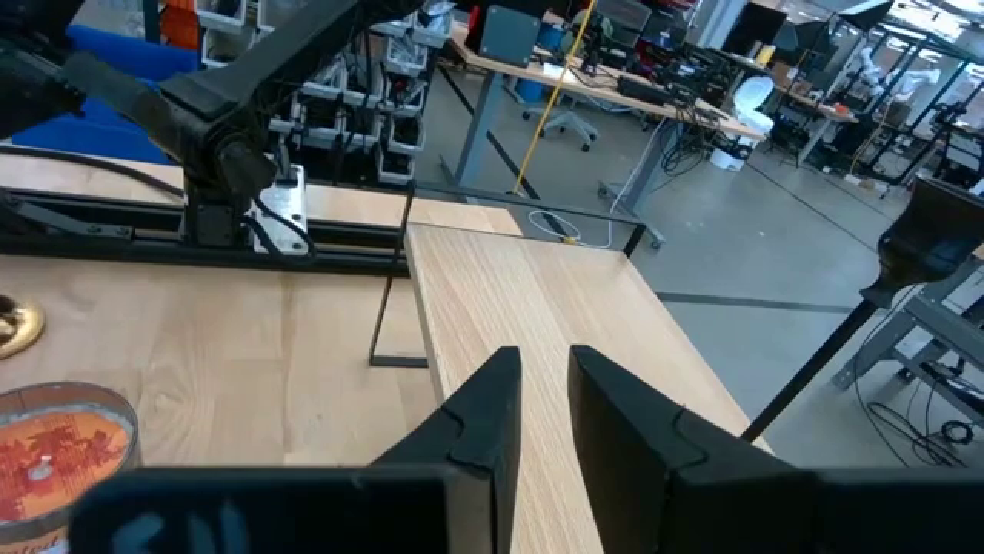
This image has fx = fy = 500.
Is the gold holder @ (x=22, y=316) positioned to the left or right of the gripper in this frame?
left
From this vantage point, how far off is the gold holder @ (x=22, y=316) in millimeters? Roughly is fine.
around 365 millimeters
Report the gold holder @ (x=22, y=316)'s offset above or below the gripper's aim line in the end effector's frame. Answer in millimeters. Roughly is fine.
99 millimeters down
